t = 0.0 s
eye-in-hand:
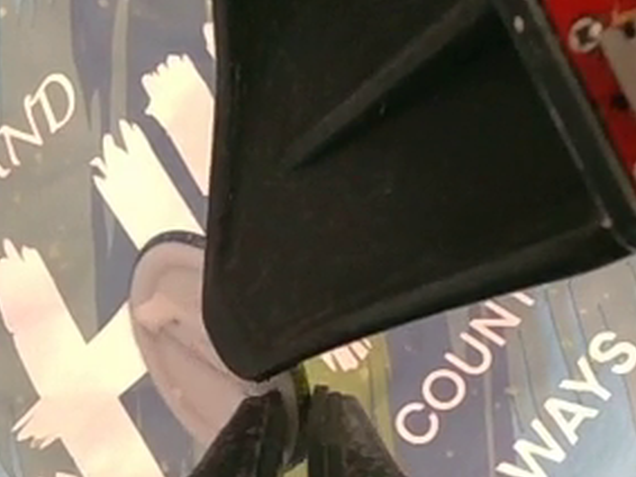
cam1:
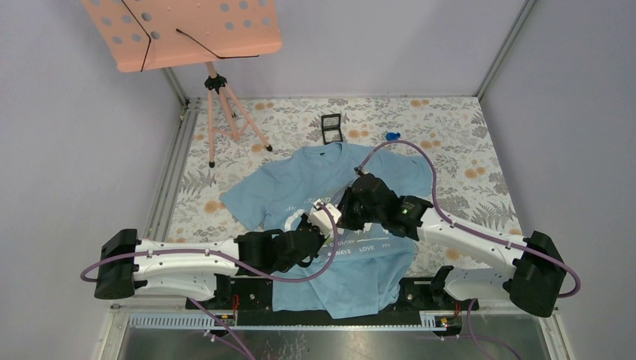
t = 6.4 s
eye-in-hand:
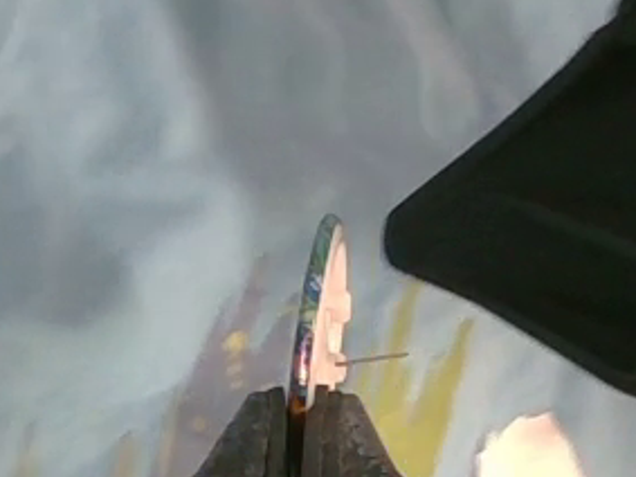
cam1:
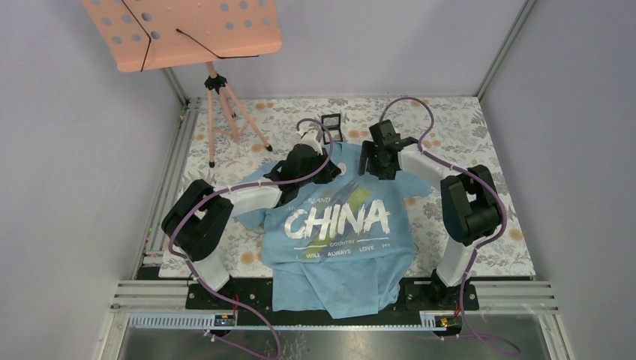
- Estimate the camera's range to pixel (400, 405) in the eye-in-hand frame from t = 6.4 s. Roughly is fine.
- 26 cm from the camera.
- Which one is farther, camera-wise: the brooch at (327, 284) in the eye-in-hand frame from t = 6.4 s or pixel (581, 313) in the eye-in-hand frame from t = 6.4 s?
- Pixel (581, 313) in the eye-in-hand frame from t = 6.4 s is the farther one.
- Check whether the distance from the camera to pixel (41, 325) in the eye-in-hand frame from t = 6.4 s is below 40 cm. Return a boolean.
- True
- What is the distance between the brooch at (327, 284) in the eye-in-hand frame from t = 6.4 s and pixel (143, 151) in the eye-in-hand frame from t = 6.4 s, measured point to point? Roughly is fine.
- Straight line: 11 cm.
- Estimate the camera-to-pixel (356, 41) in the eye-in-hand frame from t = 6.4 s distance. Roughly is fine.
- The depth is 29 cm.
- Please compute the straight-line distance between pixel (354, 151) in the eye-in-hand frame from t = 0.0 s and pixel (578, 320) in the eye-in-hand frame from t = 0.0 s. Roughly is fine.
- 17 cm
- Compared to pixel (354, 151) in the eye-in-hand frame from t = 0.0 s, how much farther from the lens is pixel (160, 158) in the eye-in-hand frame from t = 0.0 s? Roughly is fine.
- 19 cm behind.
